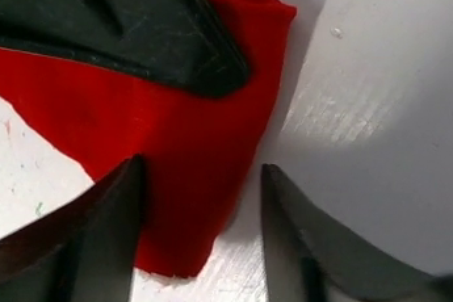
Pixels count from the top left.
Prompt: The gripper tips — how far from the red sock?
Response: 5.3 cm

